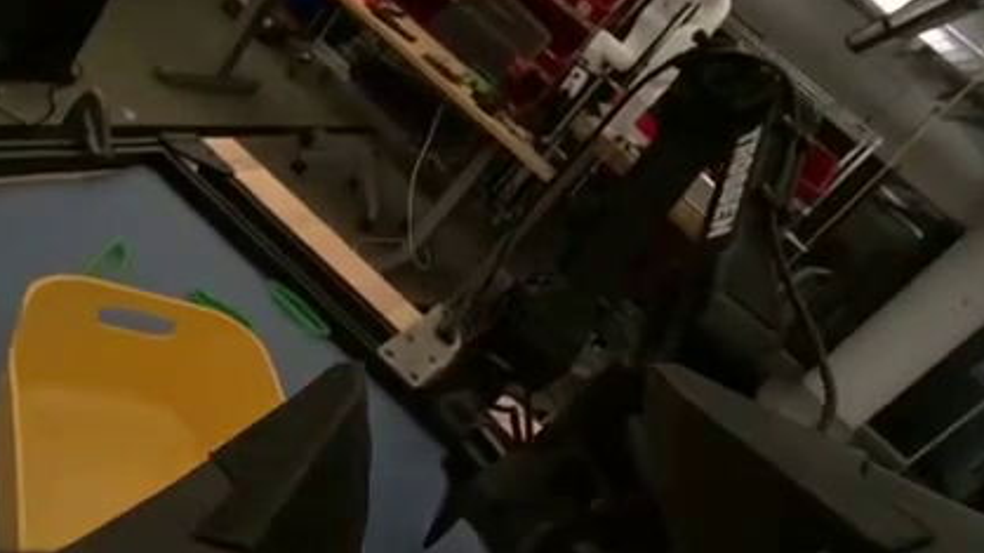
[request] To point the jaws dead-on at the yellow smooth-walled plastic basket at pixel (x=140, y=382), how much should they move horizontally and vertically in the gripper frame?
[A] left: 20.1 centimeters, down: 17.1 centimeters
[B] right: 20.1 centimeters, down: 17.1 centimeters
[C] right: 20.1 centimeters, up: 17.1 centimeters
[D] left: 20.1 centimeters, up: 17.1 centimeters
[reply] [A]
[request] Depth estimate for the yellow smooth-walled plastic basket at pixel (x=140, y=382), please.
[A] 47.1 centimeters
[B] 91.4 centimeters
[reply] [A]
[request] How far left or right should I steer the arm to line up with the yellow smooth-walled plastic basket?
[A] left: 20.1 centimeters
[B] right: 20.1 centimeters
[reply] [A]
